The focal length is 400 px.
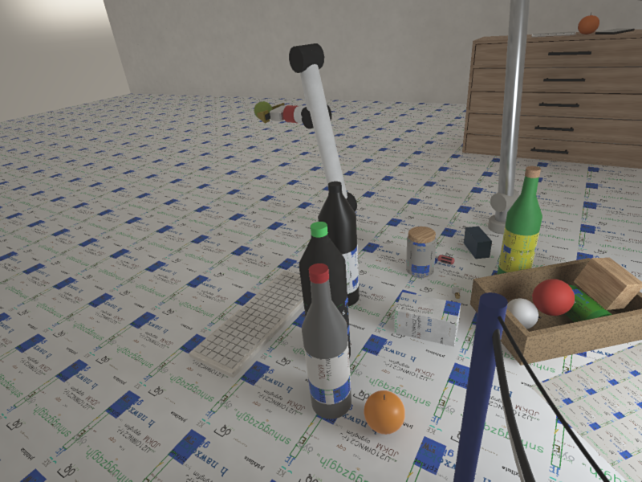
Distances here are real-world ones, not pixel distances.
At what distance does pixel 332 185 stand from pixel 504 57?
125.0 centimetres

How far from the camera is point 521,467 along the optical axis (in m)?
0.382

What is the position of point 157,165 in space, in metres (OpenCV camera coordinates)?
(-0.877, -0.403, 2.148)

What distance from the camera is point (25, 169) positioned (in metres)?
2.298

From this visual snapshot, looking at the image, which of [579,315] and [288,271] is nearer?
[579,315]

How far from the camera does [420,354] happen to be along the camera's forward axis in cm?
84.1

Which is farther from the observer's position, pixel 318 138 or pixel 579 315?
pixel 318 138

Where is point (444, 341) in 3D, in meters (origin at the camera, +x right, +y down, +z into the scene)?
(0.263, 0.214, 0.855)

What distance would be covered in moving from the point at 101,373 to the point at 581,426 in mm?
935

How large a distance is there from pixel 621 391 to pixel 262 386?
0.667m

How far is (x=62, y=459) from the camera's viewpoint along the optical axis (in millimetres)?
697

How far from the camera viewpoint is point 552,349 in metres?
0.789

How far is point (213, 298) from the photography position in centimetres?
107.2

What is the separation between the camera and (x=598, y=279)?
0.839 meters

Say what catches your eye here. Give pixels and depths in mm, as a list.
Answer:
- box (427, 318): 844 mm
- bottle (326, 349): 641 mm
- block (608, 283): 819 mm

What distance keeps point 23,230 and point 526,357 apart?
1761 millimetres

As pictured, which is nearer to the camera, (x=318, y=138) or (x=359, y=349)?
(x=359, y=349)

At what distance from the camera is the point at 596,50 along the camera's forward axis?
4.903 feet
